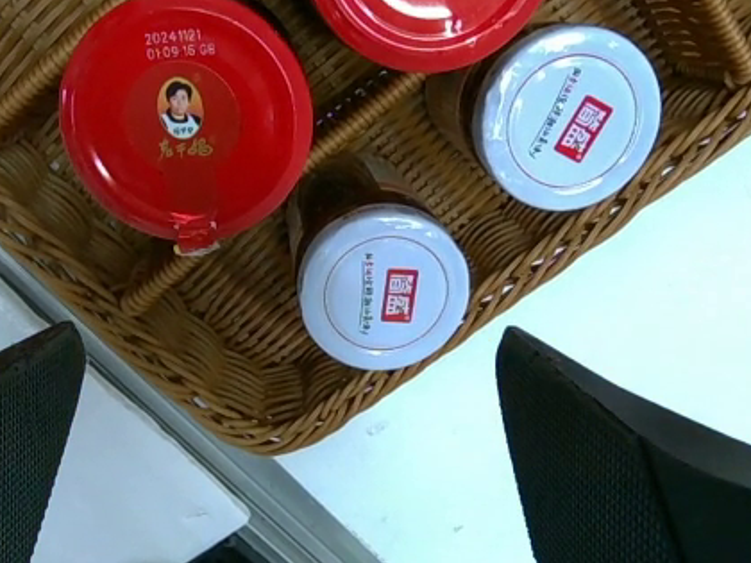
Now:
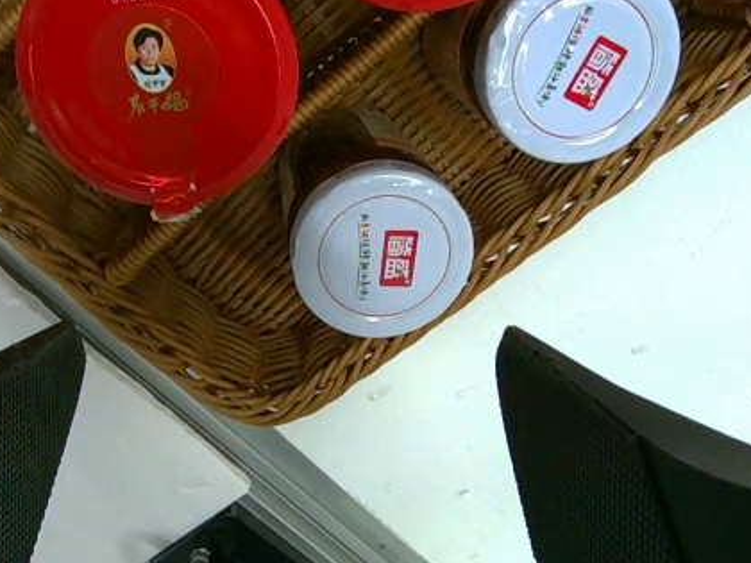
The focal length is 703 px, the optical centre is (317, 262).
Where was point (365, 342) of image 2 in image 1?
[366, 375]
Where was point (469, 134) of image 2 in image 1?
[467, 181]
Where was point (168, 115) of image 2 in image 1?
[194, 159]
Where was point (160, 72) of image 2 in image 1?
[188, 120]
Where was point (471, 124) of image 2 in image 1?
[469, 171]
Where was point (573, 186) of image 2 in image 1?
[564, 232]
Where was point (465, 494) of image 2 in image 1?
[461, 530]
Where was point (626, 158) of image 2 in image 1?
[614, 206]
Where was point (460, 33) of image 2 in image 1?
[459, 88]
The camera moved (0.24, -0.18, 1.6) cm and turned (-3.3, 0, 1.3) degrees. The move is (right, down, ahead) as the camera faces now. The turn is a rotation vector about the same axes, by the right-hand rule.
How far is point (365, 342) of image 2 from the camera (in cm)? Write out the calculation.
Match in image 1: (366, 375)
Lens distortion: small
Corrected for the turn = (366, 375) rotated by (3.3, 0, -1.3) degrees = (368, 333)
Parallax in y = 333 − 342 = -9 px, too small to triangulate
Estimated depth ≈ 29.6 cm
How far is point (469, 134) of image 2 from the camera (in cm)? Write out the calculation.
Match in image 1: (467, 181)
Lens distortion: small
Corrected for the turn = (467, 181) rotated by (3.3, 0, -1.3) degrees = (466, 136)
Parallax in x = 466 − 469 = -3 px, too small to triangulate
Estimated depth ≈ 31.8 cm
